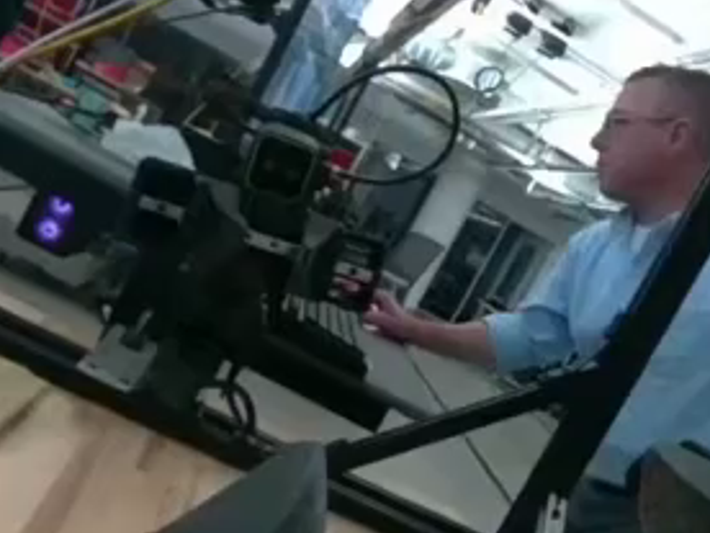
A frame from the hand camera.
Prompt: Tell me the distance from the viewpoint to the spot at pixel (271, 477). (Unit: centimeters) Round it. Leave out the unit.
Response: 9

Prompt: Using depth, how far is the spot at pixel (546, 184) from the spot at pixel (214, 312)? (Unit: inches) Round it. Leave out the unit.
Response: 162

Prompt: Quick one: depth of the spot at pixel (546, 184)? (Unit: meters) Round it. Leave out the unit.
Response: 4.63

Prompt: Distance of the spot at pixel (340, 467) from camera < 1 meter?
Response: Yes.

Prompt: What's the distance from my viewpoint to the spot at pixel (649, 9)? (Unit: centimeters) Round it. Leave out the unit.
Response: 450

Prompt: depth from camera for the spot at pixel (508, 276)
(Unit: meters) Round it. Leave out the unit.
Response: 4.60

